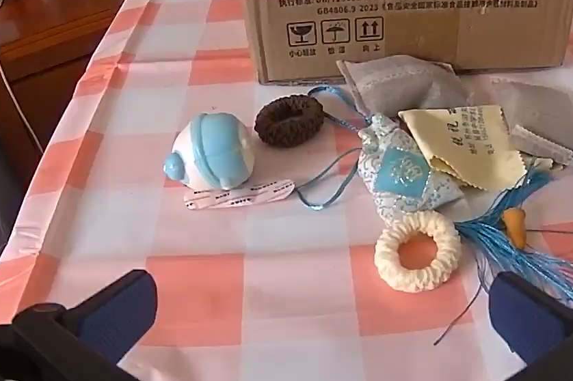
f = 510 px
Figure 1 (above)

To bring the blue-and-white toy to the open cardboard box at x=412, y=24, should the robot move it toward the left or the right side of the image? Right
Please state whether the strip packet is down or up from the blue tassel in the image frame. Up
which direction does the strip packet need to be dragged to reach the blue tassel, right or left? Right
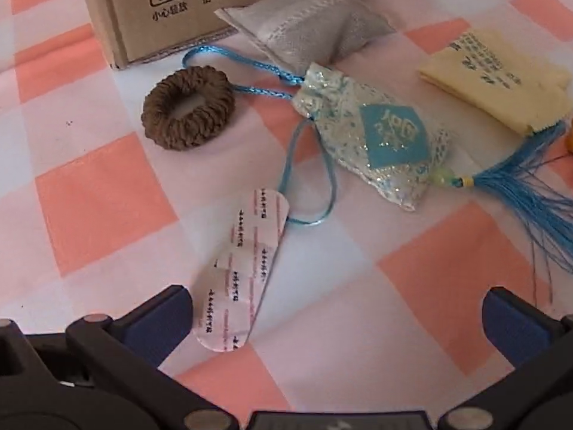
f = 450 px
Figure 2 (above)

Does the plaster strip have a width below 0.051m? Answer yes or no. Yes
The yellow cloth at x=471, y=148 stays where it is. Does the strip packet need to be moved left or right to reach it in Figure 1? Right
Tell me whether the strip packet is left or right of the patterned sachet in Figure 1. Left
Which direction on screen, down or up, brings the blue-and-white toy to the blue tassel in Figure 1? Down
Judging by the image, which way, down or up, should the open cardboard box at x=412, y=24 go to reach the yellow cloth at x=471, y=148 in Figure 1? Down
